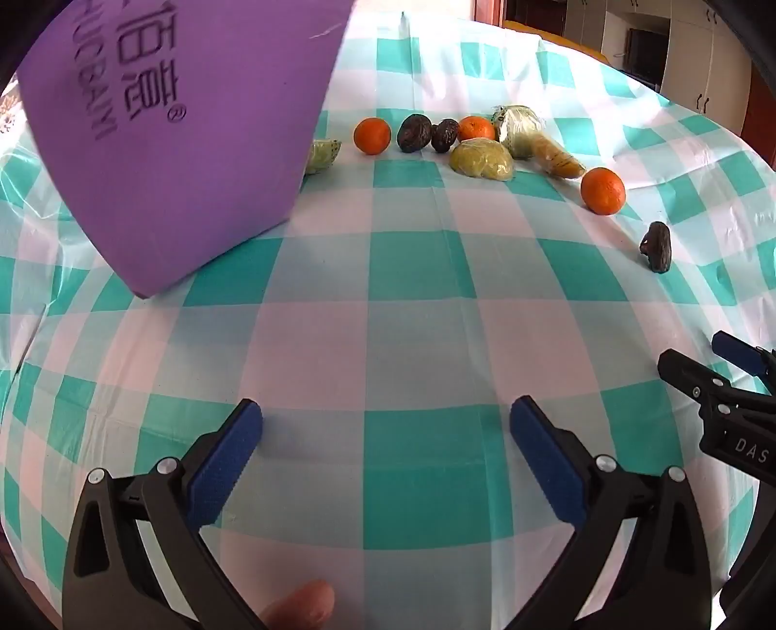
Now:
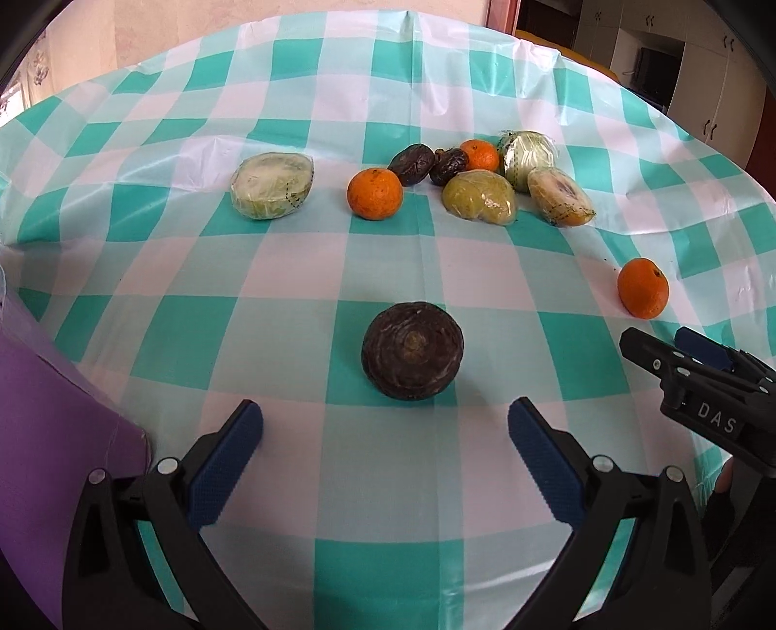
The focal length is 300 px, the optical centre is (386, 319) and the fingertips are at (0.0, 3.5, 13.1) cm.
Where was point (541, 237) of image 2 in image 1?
[537, 189]
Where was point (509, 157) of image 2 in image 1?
[503, 127]
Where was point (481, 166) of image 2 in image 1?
[480, 136]
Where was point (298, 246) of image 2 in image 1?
[330, 202]
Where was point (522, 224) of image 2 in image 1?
[519, 180]
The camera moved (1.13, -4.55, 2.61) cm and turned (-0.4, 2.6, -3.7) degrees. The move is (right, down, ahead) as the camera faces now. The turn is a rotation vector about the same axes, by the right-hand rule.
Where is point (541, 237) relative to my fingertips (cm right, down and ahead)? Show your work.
Same point in image 1: (537, 189)
Lens distortion: too large to triangulate
Depth by eye: about 20.5 cm
Right of the camera: about 12.0 cm
Down from the camera: about -6.3 cm
Offset = (right, down, depth) - fingertips = (12.0, -6.3, 20.5) - (0.0, 3.5, 13.1) = (12.0, -9.8, 7.4) cm
Between the fingers? no
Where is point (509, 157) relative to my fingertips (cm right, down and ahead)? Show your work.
Same point in image 1: (503, 127)
Lens distortion: too large to triangulate
Depth by eye: about 22.4 cm
Right of the camera: about 11.0 cm
Down from the camera: about -14.5 cm
Offset = (right, down, depth) - fingertips = (11.0, -14.5, 22.4) - (0.0, 3.5, 13.1) = (11.0, -18.0, 9.3) cm
Between the fingers? no
